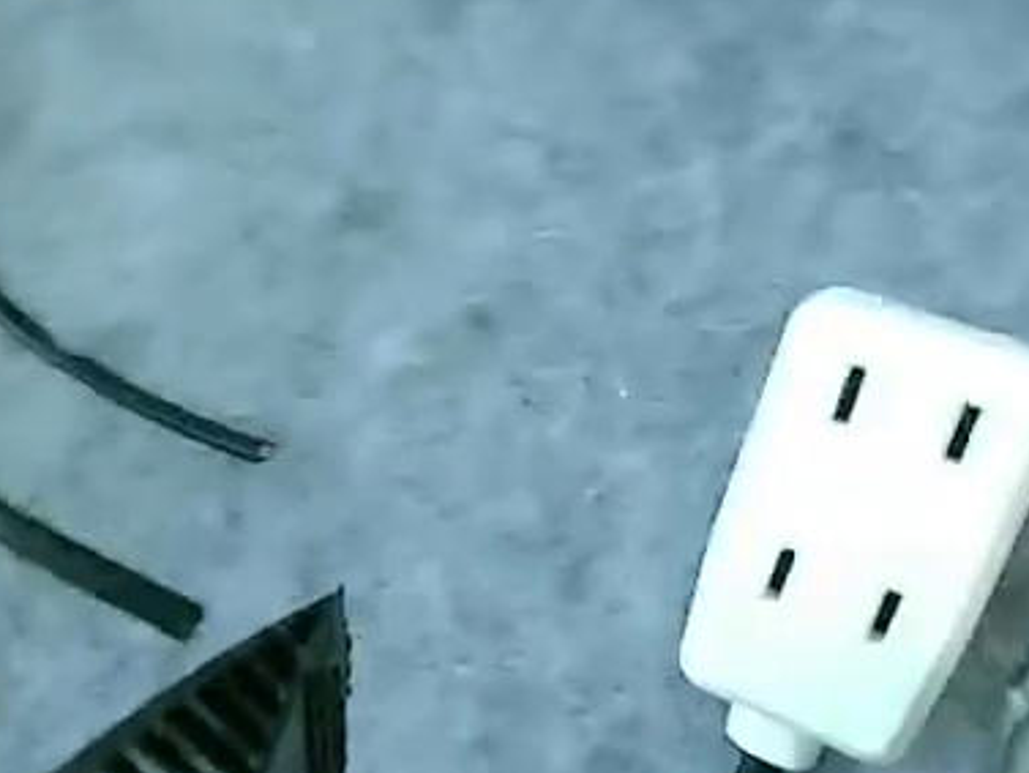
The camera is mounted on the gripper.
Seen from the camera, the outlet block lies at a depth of 13.7 cm.
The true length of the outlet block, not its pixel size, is 5.1 cm.
